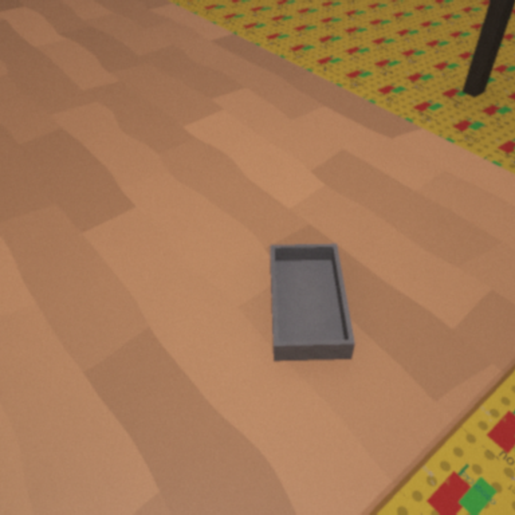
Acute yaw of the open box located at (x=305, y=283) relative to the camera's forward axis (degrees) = 1
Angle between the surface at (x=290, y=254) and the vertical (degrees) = 4
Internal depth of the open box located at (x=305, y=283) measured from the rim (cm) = 1.1
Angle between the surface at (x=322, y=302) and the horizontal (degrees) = 0
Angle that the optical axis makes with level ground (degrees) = 46
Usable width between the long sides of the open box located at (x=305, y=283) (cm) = 3.4
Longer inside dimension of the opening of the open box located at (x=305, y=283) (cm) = 6.4
